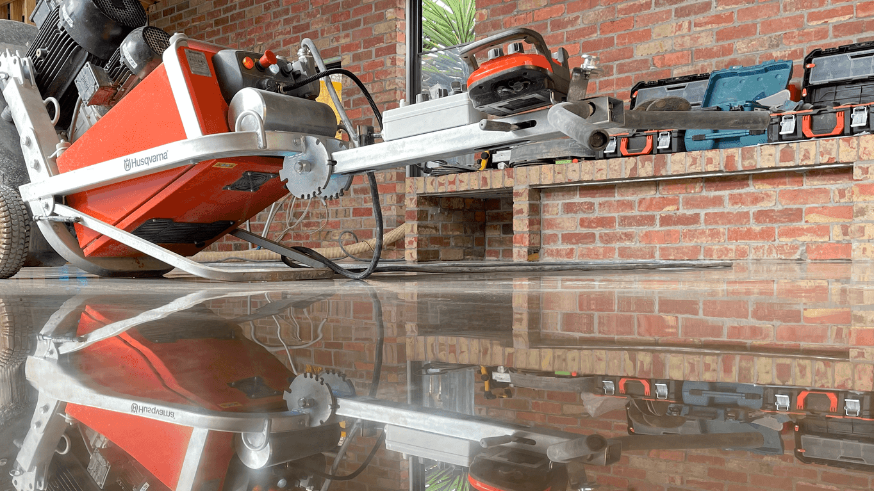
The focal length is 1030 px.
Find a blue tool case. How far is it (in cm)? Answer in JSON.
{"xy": [740, 99], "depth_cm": 385.4}
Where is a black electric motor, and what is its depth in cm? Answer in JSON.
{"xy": [79, 36], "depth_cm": 283.3}
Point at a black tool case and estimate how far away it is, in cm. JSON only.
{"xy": [855, 91], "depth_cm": 360.3}
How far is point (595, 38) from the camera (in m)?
4.474
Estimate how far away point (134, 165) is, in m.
2.644
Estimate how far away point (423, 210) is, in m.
4.681
